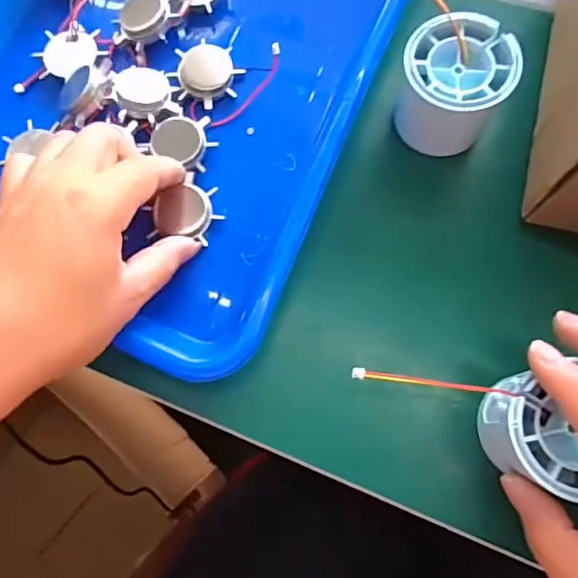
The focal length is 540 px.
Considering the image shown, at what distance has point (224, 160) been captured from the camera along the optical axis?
1.015ft

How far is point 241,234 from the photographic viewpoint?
300 millimetres

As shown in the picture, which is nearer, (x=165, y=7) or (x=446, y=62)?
(x=446, y=62)

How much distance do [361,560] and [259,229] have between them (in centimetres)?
26.2

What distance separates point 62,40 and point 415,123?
221mm

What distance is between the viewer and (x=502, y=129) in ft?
1.029

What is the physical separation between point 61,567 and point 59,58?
909mm

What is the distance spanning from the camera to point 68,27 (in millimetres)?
324

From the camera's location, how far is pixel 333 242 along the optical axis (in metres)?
0.315

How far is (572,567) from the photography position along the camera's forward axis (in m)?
0.220

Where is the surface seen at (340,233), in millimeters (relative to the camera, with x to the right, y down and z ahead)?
(29, -33, 316)

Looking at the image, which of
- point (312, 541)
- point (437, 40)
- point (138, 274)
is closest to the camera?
point (138, 274)

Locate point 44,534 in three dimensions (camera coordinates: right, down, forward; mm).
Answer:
(-425, 421, 932)

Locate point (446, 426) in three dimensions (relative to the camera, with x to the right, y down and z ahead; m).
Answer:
(0.080, 0.070, 0.288)

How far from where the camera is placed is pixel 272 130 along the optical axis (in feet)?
1.037

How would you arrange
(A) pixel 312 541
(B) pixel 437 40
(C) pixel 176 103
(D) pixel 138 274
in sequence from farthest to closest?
(A) pixel 312 541
(C) pixel 176 103
(B) pixel 437 40
(D) pixel 138 274

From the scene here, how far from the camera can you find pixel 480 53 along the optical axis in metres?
0.276

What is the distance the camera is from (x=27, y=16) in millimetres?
329

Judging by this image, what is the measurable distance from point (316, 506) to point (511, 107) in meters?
0.311

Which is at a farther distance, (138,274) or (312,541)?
(312,541)

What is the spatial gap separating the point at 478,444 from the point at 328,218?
0.468 feet

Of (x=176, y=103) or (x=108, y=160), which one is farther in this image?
(x=176, y=103)

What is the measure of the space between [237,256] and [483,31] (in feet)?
0.557
